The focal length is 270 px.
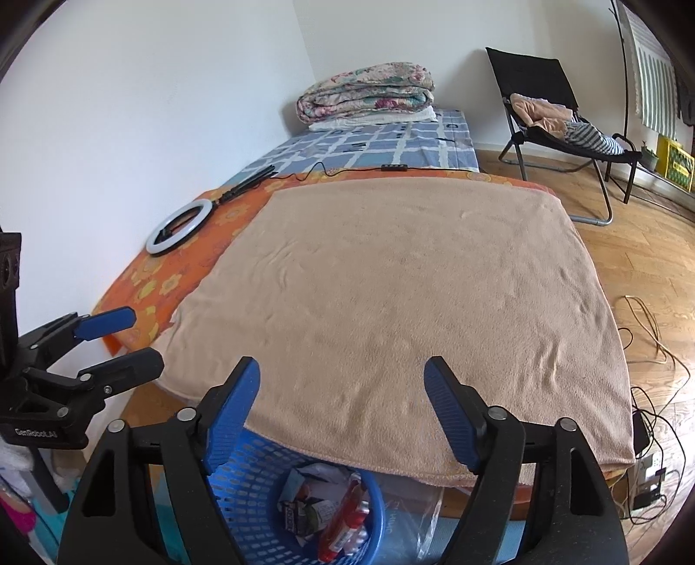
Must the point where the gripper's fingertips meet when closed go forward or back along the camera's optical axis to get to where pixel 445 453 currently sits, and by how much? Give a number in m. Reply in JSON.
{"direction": "forward", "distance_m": 0.066}

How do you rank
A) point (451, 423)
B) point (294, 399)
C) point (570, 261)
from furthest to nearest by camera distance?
1. point (570, 261)
2. point (294, 399)
3. point (451, 423)

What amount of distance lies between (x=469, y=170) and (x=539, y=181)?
0.918m

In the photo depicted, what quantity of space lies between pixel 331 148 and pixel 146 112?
2.447ft

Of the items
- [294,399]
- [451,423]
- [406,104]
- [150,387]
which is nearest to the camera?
[451,423]

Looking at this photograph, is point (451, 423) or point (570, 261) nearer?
point (451, 423)

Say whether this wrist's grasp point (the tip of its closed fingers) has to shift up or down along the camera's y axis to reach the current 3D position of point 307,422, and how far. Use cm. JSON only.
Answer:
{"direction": "down", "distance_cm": 9.7}

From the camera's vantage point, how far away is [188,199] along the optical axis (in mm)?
870

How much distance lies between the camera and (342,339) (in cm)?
30.3

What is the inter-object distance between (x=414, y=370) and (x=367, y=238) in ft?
0.778

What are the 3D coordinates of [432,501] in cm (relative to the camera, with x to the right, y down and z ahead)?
(16.9, 39.6, 36.0)

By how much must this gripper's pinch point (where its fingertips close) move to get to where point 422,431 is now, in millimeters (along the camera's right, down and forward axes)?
(73, 95, 85)

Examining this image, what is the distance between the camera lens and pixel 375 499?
0.706 feet

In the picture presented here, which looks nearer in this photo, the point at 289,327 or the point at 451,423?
the point at 451,423

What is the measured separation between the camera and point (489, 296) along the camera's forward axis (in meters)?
0.299

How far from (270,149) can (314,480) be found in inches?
56.57

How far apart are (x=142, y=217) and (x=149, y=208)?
0.042 m

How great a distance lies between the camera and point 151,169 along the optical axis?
68.8 cm

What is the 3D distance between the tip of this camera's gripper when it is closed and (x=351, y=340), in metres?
0.171

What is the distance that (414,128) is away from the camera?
3.282 ft

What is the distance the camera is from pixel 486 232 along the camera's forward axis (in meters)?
0.381

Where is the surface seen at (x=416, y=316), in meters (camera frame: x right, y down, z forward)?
(0.086, 0.032, 0.303)

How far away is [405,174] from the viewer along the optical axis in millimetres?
598

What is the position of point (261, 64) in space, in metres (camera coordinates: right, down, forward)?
(-0.437, -1.208, 1.014)

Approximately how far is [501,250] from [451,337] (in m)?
0.181

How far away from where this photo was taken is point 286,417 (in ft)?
0.820

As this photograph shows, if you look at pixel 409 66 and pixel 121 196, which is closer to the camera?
pixel 121 196
